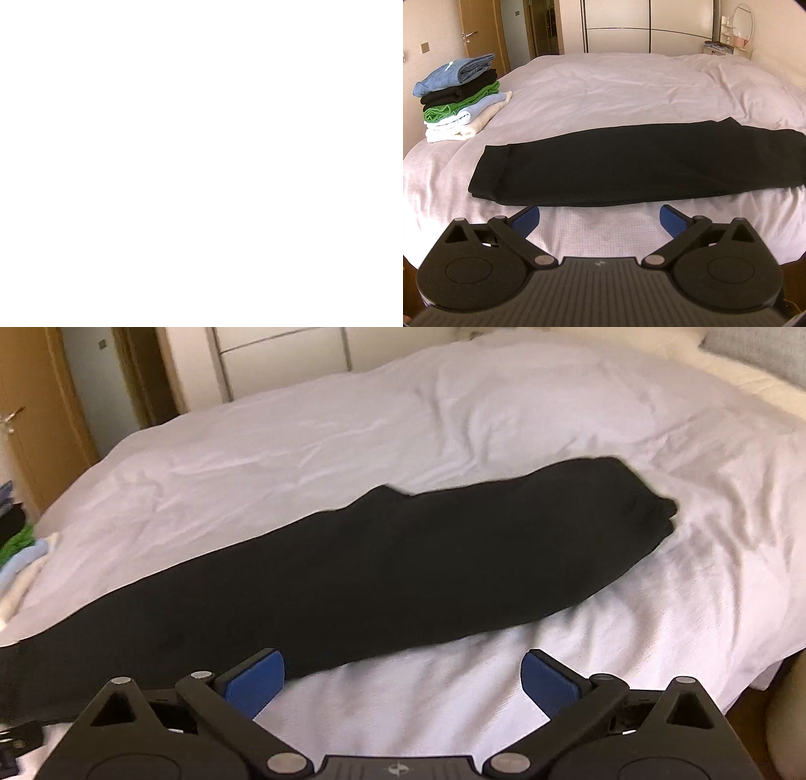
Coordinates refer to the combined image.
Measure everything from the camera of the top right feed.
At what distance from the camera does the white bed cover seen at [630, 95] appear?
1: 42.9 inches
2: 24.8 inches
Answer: 2
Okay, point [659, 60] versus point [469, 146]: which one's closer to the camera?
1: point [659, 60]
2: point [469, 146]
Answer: 2
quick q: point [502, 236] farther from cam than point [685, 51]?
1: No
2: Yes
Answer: 1
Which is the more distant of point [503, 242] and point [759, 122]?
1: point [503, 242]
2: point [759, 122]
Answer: 2
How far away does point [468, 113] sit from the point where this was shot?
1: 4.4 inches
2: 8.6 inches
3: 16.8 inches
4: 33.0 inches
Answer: 3
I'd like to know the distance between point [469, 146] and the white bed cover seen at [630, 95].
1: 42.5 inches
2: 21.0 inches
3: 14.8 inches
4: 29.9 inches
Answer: 2
